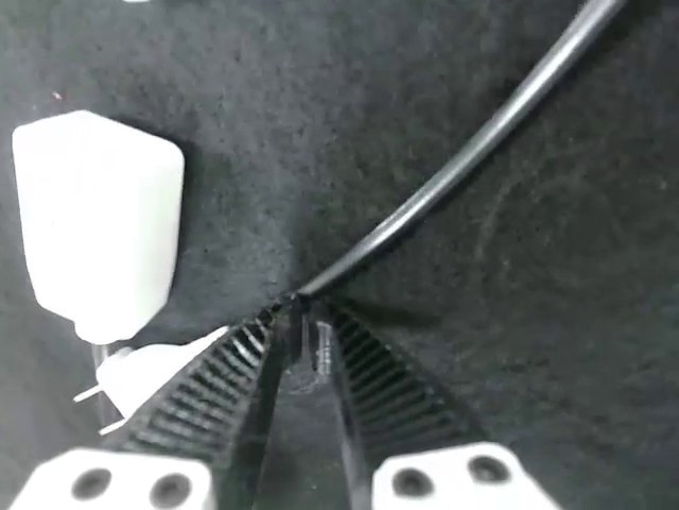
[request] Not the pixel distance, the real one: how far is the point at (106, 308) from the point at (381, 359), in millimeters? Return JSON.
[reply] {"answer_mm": 67}
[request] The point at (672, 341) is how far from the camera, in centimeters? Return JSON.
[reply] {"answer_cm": 10.1}
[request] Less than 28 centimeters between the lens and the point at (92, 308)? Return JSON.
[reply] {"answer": true}
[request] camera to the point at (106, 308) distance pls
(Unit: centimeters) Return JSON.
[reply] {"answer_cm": 11.7}
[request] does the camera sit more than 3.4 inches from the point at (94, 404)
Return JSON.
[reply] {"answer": true}
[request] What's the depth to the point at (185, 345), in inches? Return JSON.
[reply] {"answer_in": 5.5}
